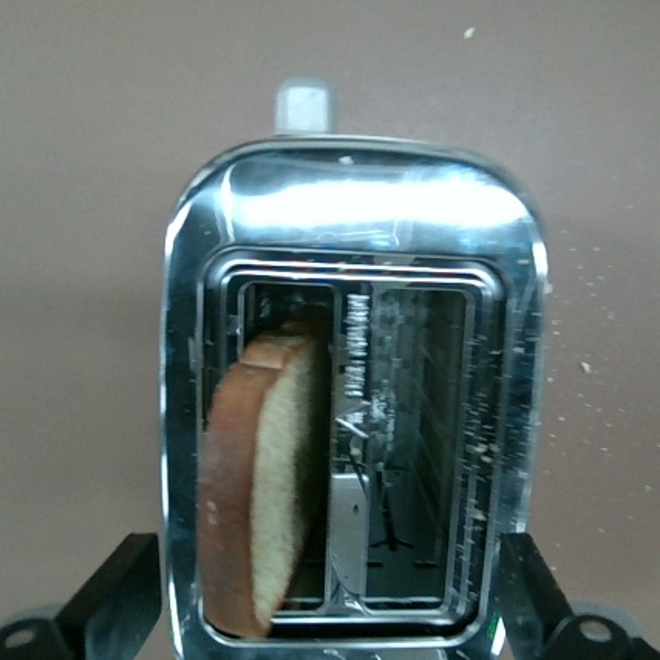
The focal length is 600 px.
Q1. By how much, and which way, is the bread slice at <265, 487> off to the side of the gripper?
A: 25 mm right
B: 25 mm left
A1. B: 25 mm left

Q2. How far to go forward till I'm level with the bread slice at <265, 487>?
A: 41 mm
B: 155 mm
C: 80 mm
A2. A: 41 mm

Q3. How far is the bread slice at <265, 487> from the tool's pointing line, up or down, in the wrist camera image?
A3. 2 mm up.

